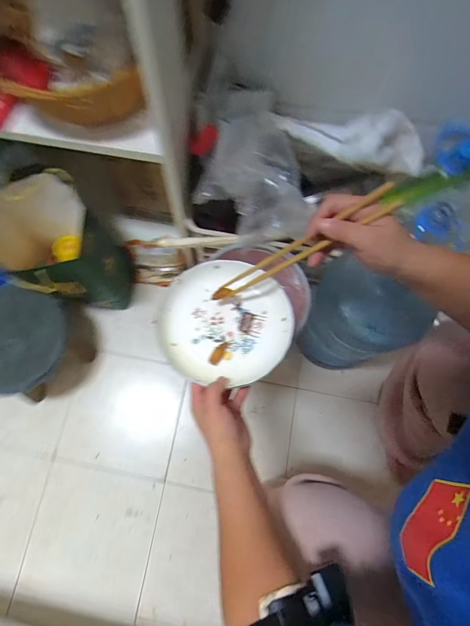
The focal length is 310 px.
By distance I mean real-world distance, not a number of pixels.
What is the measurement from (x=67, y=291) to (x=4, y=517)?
1.888 ft

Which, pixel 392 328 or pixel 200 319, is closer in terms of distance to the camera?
pixel 200 319

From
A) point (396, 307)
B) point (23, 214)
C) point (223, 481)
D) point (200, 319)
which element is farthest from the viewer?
point (23, 214)

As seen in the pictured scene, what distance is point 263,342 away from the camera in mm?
450

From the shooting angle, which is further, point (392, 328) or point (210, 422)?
point (392, 328)

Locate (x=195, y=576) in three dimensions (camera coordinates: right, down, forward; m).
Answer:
(-0.094, 0.623, 0.690)

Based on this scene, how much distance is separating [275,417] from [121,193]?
71.6 centimetres

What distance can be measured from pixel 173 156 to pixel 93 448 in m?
0.725

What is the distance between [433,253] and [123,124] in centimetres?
48.9

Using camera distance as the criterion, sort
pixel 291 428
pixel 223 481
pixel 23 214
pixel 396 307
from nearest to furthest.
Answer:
pixel 223 481, pixel 396 307, pixel 23 214, pixel 291 428

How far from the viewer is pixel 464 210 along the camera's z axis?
661 mm

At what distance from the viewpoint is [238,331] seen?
0.456m

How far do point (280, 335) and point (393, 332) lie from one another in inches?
10.64

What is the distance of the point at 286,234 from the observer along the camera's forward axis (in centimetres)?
58.3

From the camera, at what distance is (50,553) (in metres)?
0.676

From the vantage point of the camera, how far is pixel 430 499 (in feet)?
0.864

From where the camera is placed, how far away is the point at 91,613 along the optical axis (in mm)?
668

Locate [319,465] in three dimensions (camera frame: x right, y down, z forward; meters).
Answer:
(0.222, 0.410, 0.827)

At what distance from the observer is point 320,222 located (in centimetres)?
34.3

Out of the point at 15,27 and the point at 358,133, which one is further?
the point at 358,133

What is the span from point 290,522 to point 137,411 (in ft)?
1.845

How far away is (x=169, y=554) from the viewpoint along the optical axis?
0.703 m

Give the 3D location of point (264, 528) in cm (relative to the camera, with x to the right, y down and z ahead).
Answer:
(3.0, 22.6, 31.4)
